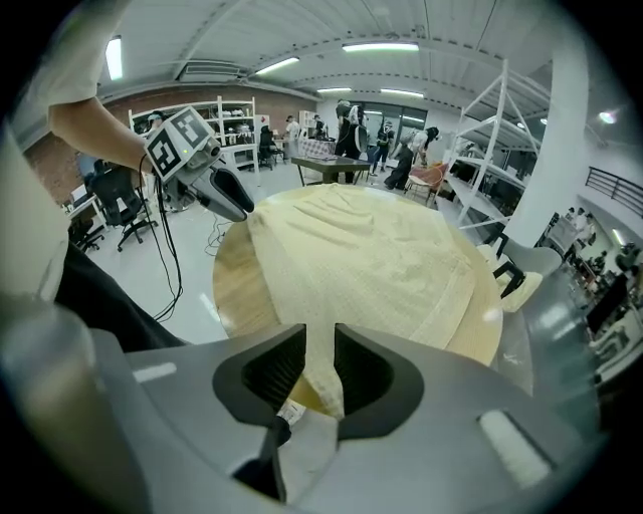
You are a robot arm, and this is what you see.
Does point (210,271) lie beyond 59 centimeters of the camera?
Yes
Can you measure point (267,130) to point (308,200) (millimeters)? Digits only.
4430
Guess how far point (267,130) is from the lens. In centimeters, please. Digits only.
328.1
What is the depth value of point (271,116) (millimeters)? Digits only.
3934
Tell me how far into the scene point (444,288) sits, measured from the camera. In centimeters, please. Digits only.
18.3
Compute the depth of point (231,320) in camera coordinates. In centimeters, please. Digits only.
14.9
